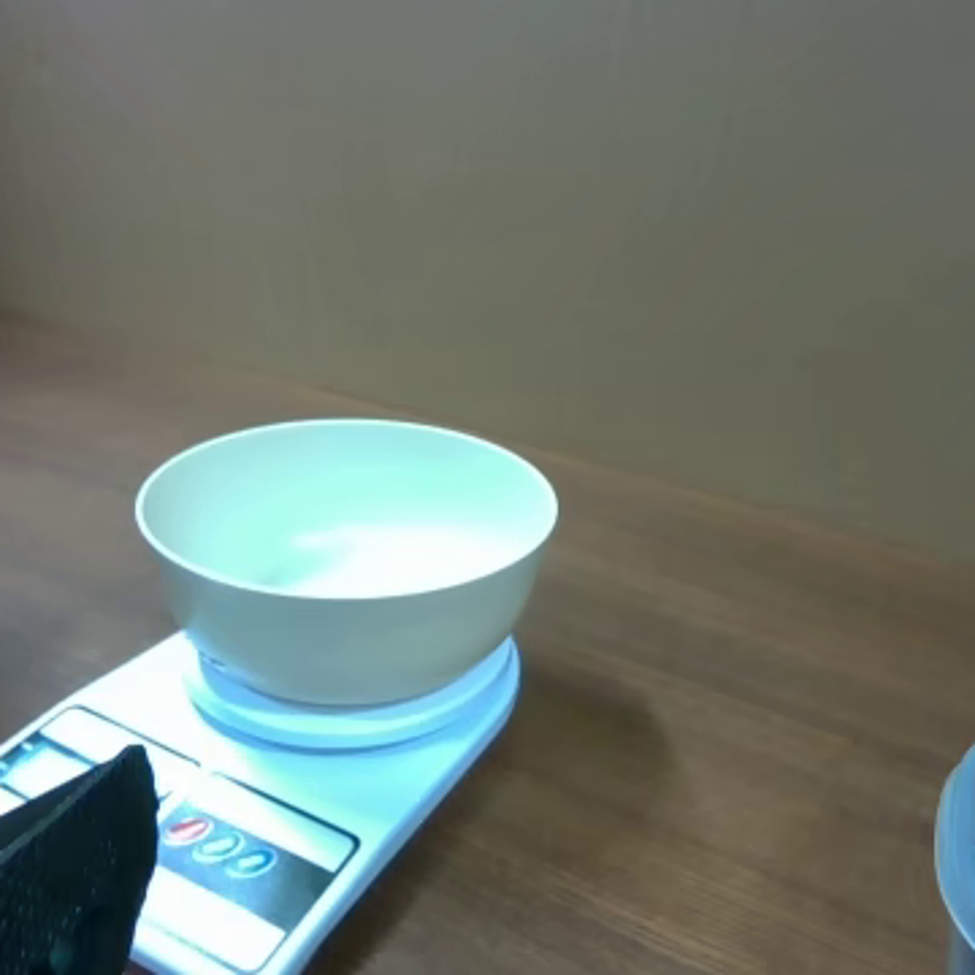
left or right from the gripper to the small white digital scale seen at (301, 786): left
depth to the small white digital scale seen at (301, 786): 31.9 cm
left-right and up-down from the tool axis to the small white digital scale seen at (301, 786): left 10.4 cm; down 16.1 cm
